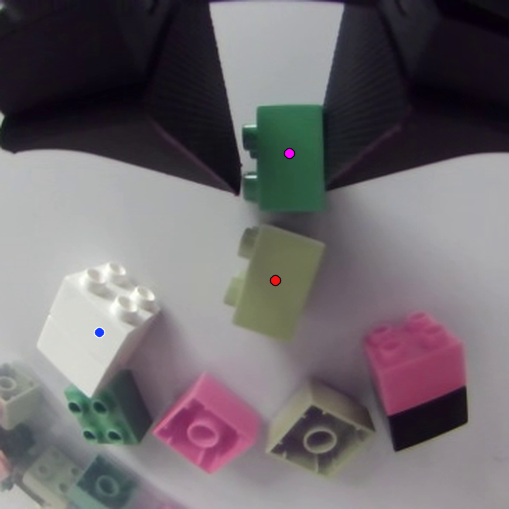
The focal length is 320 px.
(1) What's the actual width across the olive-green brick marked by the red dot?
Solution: 2.0 cm
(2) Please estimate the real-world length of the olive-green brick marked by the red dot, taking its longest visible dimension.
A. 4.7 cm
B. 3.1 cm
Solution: B
